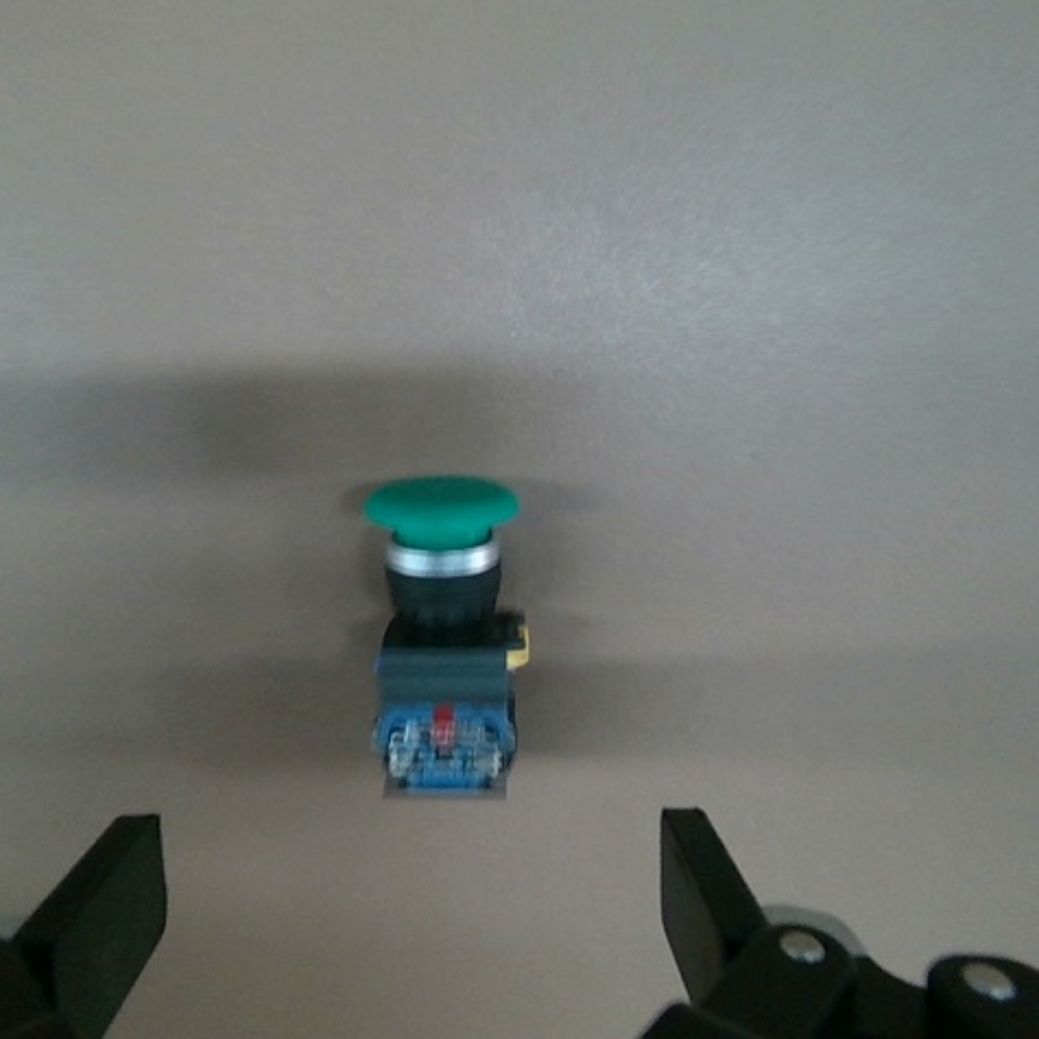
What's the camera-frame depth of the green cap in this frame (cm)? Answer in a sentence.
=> I'd estimate 20.1 centimetres.
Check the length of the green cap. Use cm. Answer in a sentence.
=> I'd guess 3.7 centimetres.
